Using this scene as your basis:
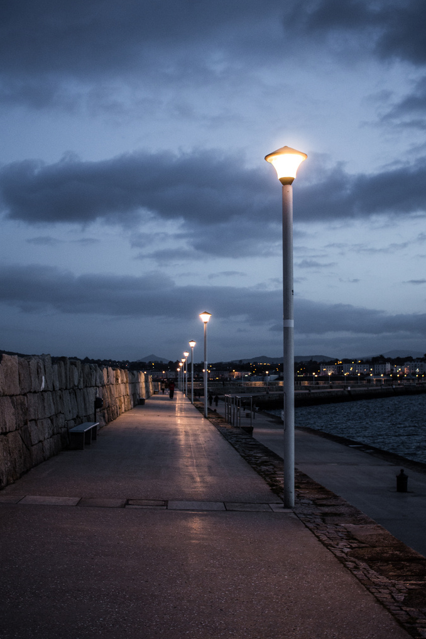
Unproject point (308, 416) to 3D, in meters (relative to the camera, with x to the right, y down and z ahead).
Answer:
(10.14, 10.39, 66.00)

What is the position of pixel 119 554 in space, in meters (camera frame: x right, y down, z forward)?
(-0.80, 2.01, 5.30)

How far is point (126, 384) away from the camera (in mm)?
28143

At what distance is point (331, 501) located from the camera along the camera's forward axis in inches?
331

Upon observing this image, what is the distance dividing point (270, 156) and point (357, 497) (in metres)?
5.47

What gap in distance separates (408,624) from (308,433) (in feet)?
70.3

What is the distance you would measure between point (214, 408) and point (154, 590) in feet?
122

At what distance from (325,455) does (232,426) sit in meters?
5.83

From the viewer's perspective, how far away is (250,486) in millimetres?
9325

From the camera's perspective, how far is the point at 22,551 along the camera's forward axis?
205 inches

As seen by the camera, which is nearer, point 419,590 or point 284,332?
point 419,590

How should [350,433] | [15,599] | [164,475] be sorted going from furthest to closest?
1. [350,433]
2. [164,475]
3. [15,599]

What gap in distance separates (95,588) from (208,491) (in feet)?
14.8

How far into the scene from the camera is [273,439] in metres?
20.2

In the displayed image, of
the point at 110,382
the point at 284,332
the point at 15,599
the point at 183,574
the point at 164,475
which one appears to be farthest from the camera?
the point at 110,382

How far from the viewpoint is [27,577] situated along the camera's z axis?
4.54m

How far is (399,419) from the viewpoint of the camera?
62051 mm

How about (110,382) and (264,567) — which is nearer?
(264,567)

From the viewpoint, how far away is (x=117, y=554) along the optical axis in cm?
529

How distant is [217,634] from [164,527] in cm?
276

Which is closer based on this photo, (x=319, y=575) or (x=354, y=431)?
(x=319, y=575)

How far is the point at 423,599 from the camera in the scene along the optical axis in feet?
14.5

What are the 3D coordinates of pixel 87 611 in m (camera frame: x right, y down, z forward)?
(-0.81, 1.87, 3.96)
